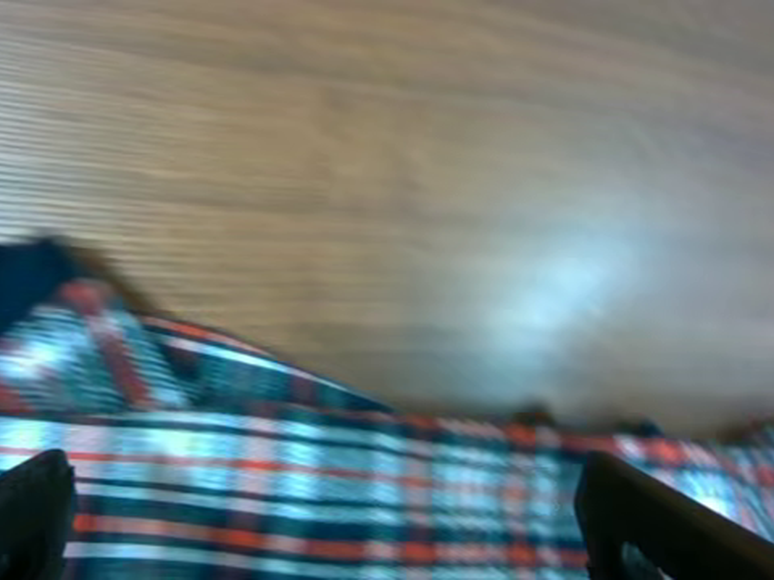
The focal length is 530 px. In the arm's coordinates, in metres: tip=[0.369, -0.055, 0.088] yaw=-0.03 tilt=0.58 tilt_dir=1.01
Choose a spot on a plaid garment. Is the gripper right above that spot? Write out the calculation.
Plaid garment: pixel (255, 476)
Where the gripper would land: (239, 392)
Error right in the image: about 0.007 m
Error up in the image: about -0.031 m
Image right, in the arm's axes = (cos(yaw), sin(yaw)) = (cos(-0.03), sin(-0.03)) = (1.000, -0.030)
Image up, in the arm's axes = (-sin(yaw), cos(yaw)) = (0.030, 1.000)
Move = error right * image right + error up * image up = 0.007 * (1.000, -0.030) + (-0.031) * (0.030, 1.000) = (0.006, -0.031) m
Target = tip + move = (0.369, -0.055) + (0.006, -0.031) = (0.375, -0.086) m
Length of the move = sqrt(0.006^2 + (-0.031)^2) = 0.032 m
Lined up (within 0.02 m)? 0.032 >= 0.02, so no
